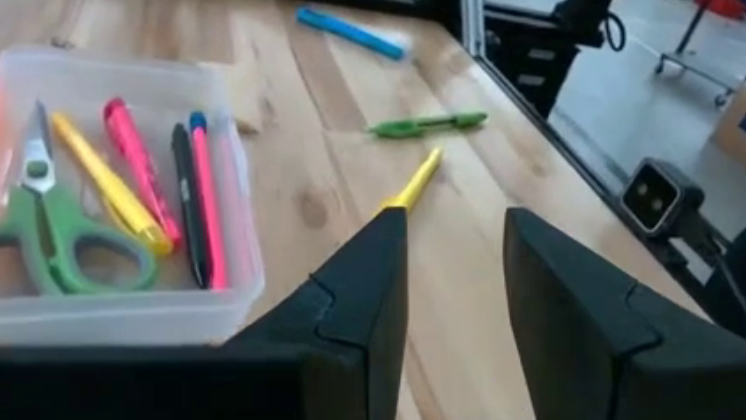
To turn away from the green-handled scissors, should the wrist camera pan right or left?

Right.

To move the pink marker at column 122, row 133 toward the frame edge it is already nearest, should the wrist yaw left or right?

Right.

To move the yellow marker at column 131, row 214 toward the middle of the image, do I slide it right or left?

Right.

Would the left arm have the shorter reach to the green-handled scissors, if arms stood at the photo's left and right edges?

Yes.

